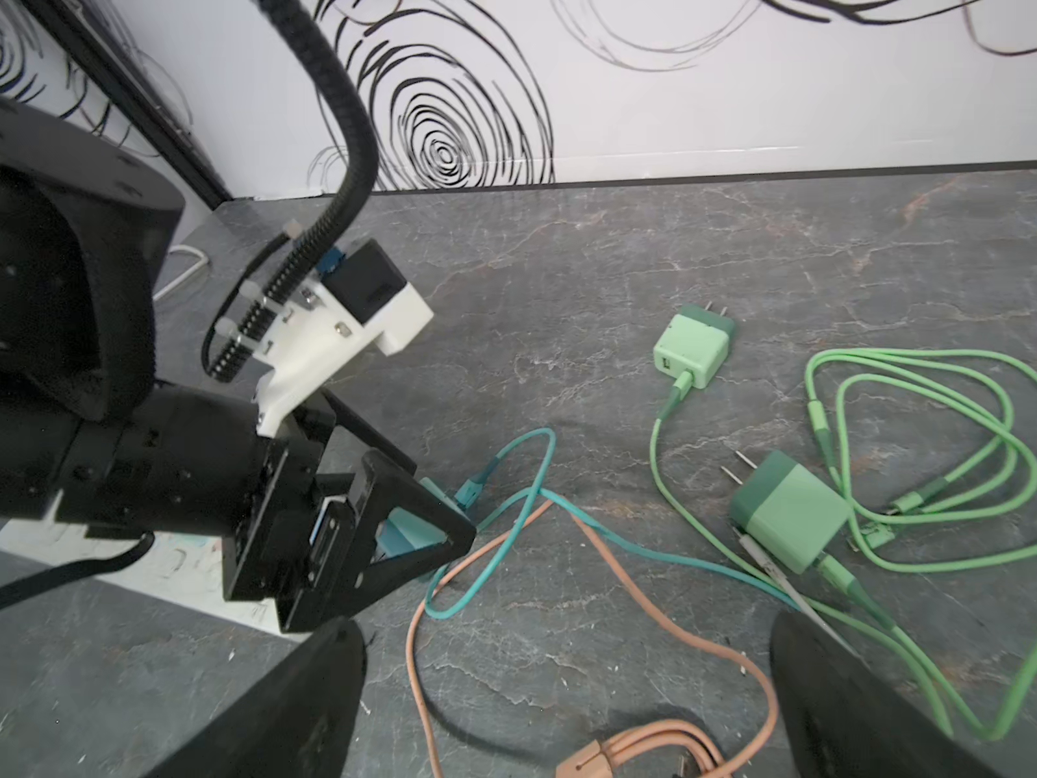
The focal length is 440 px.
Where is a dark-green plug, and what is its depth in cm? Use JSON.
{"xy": [789, 512], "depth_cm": 22.4}
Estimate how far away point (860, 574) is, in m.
0.225
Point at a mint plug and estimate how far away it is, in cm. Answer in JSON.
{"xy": [691, 351], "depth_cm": 29.5}
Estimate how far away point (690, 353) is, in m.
0.295
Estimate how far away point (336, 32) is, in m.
0.486
